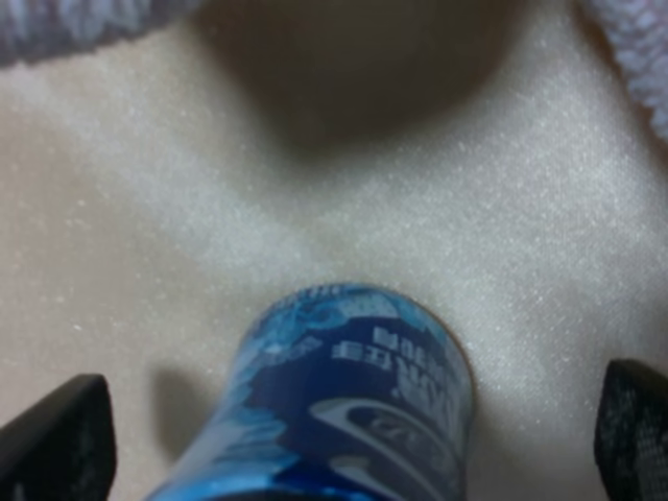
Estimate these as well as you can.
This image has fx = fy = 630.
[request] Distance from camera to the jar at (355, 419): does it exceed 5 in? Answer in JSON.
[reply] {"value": false}
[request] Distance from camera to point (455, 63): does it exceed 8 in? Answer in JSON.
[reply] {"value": false}
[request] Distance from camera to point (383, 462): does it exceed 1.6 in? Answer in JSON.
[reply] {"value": true}
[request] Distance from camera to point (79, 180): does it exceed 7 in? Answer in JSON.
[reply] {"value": false}
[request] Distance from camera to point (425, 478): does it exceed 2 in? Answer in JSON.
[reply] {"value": true}
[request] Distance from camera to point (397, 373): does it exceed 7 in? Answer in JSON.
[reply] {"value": false}
